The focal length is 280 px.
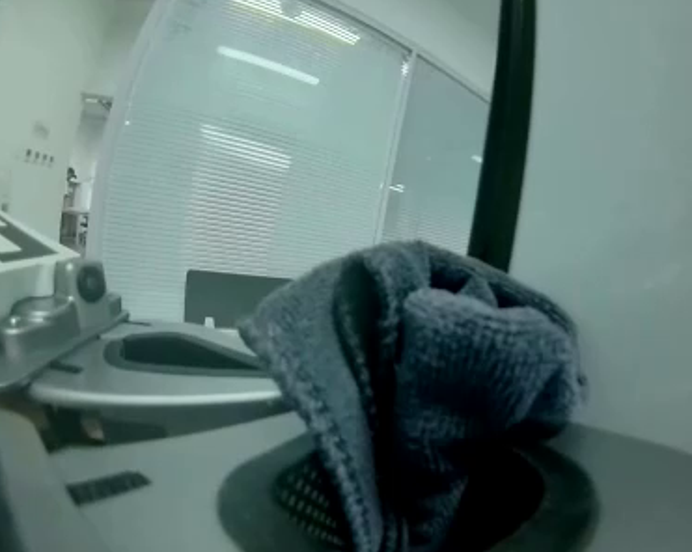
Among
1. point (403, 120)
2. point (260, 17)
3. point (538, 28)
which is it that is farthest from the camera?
point (403, 120)

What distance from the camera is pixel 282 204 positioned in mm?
1309

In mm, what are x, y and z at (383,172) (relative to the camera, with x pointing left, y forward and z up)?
(-191, 1462, 565)

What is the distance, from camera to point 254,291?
1318 millimetres

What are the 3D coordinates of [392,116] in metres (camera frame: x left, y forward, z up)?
(-0.231, 1.404, 0.884)

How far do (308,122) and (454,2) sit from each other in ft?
4.58

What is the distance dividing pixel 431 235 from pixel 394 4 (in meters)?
1.44

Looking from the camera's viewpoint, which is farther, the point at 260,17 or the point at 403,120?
the point at 403,120

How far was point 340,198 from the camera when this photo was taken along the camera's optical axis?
4.619 feet

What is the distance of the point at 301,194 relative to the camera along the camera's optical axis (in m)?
1.33

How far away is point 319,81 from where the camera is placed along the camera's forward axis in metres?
1.22

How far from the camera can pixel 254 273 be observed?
132.1 centimetres

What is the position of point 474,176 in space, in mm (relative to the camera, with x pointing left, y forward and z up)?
(-867, 1717, 691)

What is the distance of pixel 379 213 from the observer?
150.9 cm

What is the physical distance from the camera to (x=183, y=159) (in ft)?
3.63

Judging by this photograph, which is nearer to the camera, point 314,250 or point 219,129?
point 219,129

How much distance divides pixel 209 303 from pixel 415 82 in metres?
1.59

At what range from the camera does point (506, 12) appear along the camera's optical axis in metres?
0.07

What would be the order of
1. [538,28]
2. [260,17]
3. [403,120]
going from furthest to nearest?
[403,120]
[260,17]
[538,28]

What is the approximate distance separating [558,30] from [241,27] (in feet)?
4.95

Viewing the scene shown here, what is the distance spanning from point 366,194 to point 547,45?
1.42m

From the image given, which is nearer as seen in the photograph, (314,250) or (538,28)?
(538,28)

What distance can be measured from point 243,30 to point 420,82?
100.0cm
